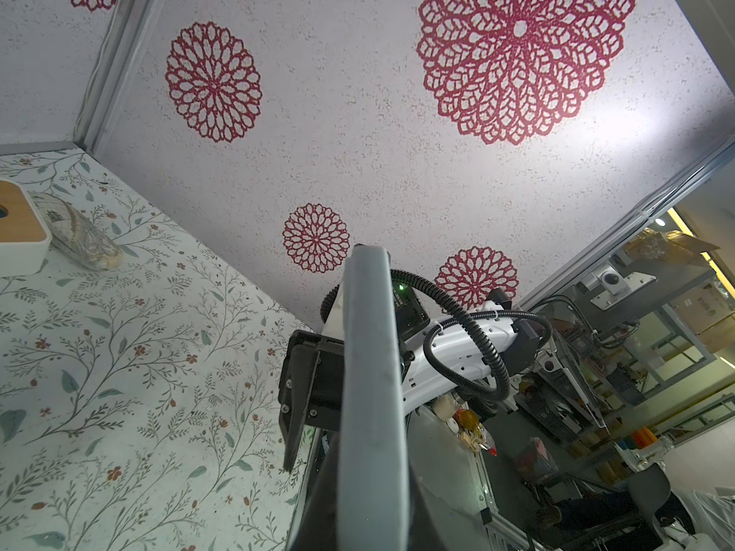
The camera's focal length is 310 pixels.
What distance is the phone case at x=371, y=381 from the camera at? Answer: Roughly 7.1cm.
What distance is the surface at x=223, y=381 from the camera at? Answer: Roughly 53.6cm.
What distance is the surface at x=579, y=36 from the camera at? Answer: Roughly 57.8cm.
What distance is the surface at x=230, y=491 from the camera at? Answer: Roughly 43.4cm.
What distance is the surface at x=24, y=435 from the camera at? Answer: Roughly 33.3cm.
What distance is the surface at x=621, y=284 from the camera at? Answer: Roughly 70.2cm.
